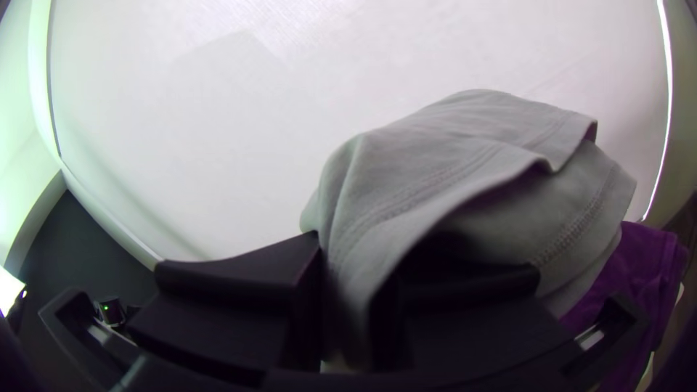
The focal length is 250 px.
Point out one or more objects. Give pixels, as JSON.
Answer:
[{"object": "grey t-shirt", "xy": [465, 173]}]

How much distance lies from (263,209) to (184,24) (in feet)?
1.305

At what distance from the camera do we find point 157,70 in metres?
0.315

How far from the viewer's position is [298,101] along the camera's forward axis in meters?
0.332

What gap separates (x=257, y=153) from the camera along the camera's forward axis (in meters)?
0.409

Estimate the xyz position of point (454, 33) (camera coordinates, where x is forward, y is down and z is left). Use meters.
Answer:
(0.238, -0.152, -0.121)

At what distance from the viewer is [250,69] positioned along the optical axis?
30.7 cm

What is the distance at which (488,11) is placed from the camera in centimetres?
21.0

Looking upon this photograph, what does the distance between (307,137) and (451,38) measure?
24.5 cm

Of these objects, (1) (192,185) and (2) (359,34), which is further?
(1) (192,185)

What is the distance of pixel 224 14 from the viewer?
0.836 ft

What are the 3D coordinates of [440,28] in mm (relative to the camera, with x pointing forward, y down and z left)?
(238, -156, -103)

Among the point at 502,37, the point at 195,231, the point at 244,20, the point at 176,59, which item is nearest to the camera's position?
the point at 502,37

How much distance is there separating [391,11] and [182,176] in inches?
21.52

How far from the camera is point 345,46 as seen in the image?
0.896 feet

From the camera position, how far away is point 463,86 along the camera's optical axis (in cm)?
27.8

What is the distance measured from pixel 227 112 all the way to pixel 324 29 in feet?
0.680

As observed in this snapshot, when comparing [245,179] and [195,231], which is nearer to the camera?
[245,179]
